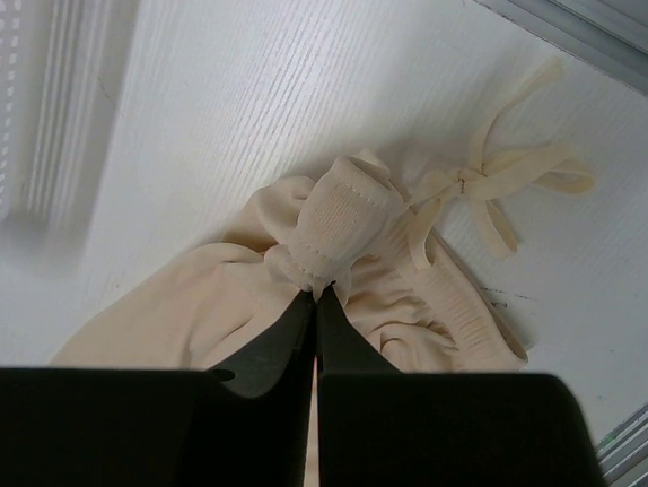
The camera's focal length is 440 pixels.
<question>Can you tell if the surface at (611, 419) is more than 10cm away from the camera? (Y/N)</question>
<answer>Y</answer>
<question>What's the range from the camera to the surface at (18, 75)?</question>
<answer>approximately 28.1cm</answer>
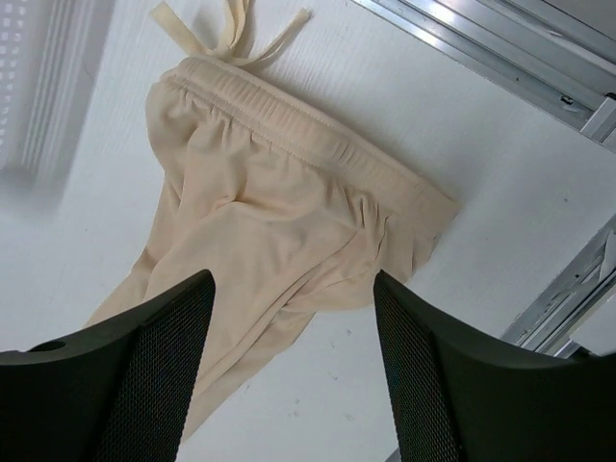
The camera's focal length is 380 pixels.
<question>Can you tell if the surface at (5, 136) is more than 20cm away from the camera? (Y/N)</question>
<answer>Y</answer>
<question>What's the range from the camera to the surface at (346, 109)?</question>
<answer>approximately 28.4cm</answer>
